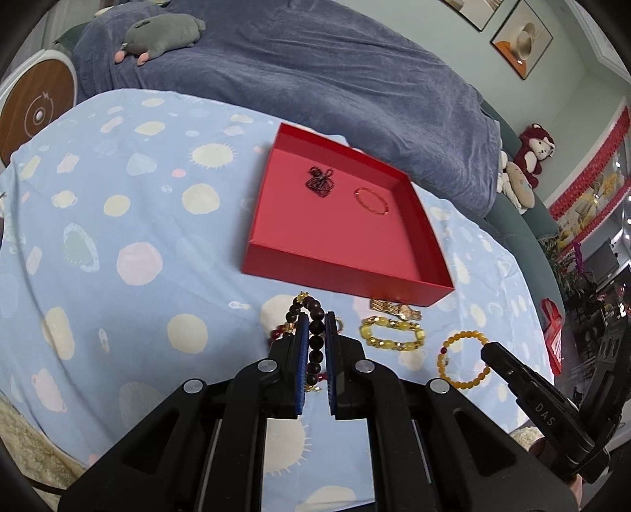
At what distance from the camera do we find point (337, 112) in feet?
2.605

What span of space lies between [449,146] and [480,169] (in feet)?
0.802

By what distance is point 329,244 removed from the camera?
0.286 metres

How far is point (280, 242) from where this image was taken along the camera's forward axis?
10.17 inches

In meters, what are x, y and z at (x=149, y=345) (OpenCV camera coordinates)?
(-0.130, 0.069, 0.147)

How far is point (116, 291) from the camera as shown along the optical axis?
0.154 meters

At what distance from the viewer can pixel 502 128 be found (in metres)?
1.341

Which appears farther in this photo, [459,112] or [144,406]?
[459,112]

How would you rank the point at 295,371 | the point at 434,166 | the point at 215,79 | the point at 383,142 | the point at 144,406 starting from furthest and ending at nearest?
the point at 434,166 > the point at 383,142 > the point at 215,79 > the point at 144,406 > the point at 295,371

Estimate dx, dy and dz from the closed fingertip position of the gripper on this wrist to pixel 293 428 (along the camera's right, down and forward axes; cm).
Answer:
(-1.8, 10.2, 2.6)

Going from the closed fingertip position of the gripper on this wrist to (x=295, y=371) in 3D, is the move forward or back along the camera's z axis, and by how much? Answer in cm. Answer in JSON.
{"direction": "back", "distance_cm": 5.8}

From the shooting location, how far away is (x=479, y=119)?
110.5cm

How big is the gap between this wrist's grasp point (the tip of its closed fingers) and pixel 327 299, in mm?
114

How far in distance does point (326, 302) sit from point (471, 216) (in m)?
0.585

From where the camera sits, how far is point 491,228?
63.1cm

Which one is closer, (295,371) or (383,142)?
(295,371)

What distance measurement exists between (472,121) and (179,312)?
66.33 inches

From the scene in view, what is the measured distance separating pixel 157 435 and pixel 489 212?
1.545 m

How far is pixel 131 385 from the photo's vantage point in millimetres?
122

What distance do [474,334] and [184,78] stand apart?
105.2cm

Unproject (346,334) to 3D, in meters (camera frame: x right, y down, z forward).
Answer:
(0.030, 0.078, 0.229)

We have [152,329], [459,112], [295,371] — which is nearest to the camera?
[295,371]

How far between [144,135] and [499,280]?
756mm

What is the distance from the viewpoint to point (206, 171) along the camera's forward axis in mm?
276

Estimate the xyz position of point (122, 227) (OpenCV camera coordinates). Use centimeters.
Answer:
(-19.5, -2.8, 18.6)

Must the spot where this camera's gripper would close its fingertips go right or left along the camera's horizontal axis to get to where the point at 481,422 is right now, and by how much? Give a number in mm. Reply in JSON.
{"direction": "right", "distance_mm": 43}

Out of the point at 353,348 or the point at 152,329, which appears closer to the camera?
the point at 353,348
